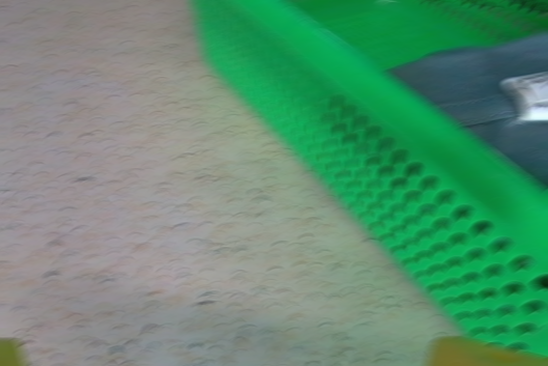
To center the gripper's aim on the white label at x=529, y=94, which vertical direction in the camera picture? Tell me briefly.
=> Shift up, then it points at the white label at x=529, y=94.
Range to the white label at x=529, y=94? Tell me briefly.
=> Somewhere near 12.4 cm.
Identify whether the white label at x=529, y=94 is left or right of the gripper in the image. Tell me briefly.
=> Pretty sure it's right.
